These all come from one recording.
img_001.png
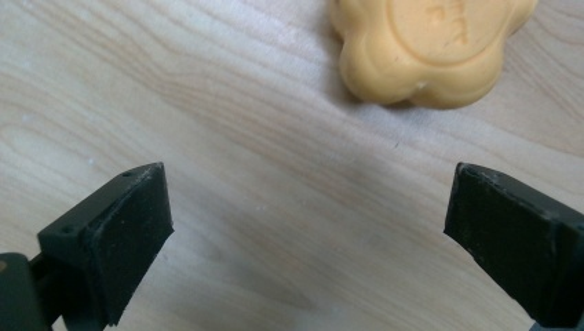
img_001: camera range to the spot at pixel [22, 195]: 0.126 m.
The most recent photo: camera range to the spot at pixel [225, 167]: 0.127 m.
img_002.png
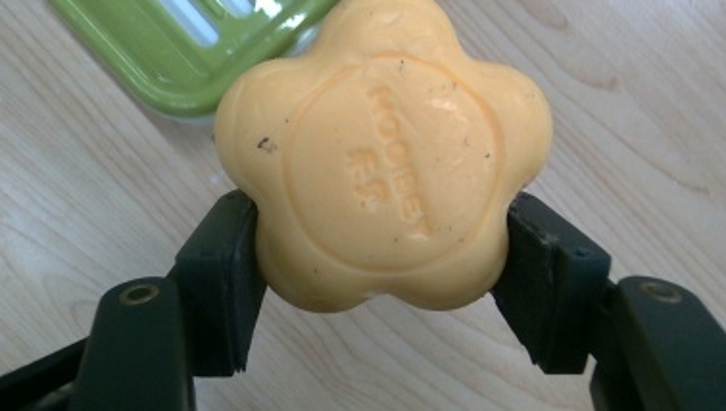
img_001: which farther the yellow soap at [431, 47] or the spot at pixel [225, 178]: The spot at pixel [225, 178].
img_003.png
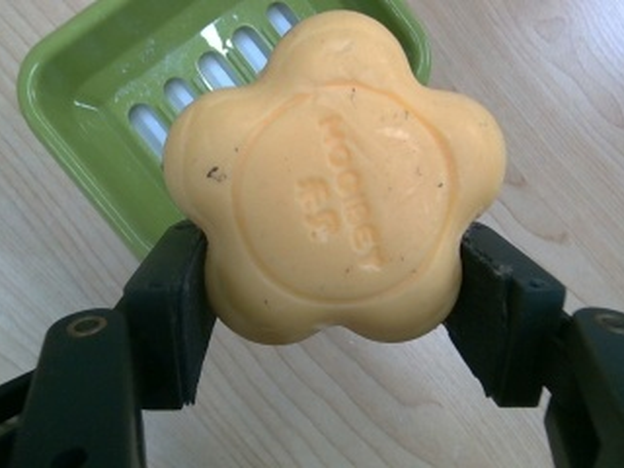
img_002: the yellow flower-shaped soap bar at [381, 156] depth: 0.066 m.
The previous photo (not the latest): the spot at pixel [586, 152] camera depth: 0.176 m.
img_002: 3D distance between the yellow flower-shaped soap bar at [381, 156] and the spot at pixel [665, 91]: 0.173 m.
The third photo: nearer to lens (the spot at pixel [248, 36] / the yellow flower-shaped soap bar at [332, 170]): The yellow flower-shaped soap bar at [332, 170].
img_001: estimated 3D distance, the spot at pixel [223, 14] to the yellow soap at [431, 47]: 0.078 m.
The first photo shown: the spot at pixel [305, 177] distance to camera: 0.129 m.
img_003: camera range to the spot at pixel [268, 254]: 0.070 m.
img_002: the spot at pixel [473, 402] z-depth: 0.182 m.
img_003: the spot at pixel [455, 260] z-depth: 0.075 m.
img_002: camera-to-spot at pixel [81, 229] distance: 0.160 m.
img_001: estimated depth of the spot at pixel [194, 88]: 0.121 m.
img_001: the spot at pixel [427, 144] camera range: 0.129 m.
